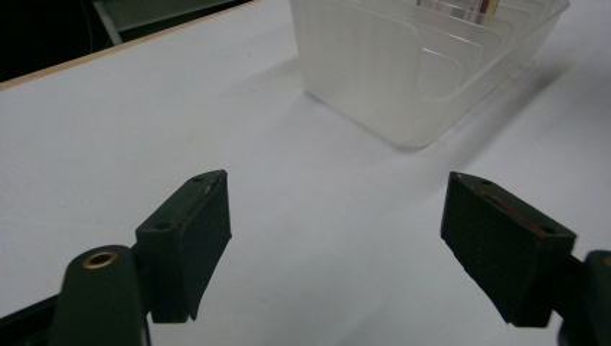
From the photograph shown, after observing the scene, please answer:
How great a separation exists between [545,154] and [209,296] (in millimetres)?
246

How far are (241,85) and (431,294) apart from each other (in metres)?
0.239

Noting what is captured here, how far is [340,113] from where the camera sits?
0.266 meters

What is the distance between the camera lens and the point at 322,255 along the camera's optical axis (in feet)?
0.589

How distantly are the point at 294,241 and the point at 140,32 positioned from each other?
173.0 centimetres

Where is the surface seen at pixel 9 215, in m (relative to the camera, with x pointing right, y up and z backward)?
(-0.199, -0.028, -0.209)

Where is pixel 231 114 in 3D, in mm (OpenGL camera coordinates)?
(-65, 51, -272)

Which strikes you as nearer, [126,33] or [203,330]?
[203,330]

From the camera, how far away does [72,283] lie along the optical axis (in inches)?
2.26

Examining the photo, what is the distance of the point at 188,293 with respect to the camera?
0.071 m

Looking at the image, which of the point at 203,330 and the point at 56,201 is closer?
the point at 203,330

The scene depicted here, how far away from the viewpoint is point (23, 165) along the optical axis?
9.49 inches

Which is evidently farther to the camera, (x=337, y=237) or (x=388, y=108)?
(x=388, y=108)

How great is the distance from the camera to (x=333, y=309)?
160 millimetres

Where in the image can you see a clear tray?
(424, 65)

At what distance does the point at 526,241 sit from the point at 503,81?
0.274 metres

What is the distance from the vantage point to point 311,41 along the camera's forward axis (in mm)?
233

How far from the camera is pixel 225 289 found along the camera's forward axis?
0.555 feet
